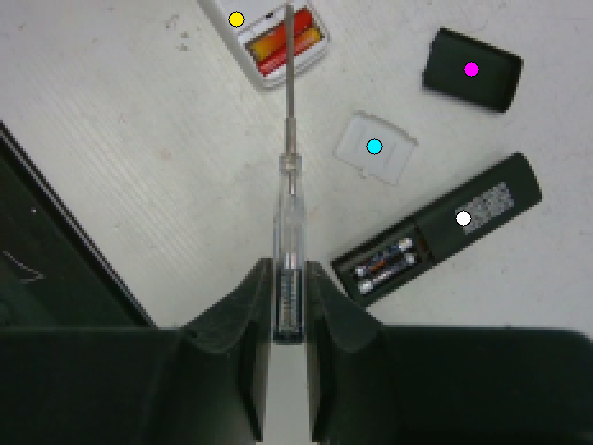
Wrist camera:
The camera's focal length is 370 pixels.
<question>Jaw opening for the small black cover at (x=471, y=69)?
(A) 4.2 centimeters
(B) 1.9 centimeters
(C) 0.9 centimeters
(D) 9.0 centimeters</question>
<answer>A</answer>
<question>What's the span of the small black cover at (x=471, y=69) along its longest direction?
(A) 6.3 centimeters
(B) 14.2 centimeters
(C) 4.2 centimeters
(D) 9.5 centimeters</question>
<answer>A</answer>
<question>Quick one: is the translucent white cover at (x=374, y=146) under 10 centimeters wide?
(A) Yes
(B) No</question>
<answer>A</answer>
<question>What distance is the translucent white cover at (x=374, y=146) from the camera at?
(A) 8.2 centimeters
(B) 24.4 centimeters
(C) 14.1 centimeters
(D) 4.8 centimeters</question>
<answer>B</answer>
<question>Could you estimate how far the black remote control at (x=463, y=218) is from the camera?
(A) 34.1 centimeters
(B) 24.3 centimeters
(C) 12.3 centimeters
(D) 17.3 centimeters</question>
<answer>B</answer>
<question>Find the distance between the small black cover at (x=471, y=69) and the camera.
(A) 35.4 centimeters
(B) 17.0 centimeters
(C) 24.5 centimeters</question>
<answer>C</answer>
